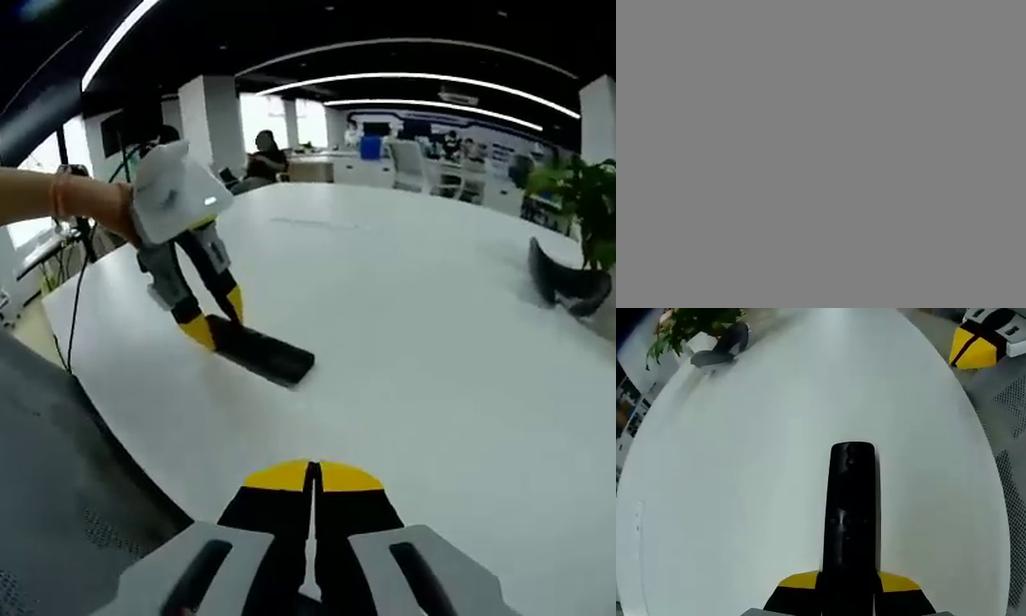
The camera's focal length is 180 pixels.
depth to the surface at (944, 422): 160 millimetres
the black remote control at (850, 529) range from camera: 109 millimetres
depth excess of the surface at (770, 525) over the surface at (933, 550): 39 millimetres
nearer item, the surface at (808, 550) vs the surface at (966, 397): the surface at (808, 550)
the surface at (757, 395) depth (from camera): 237 millimetres
camera range to the surface at (875, 418): 176 millimetres
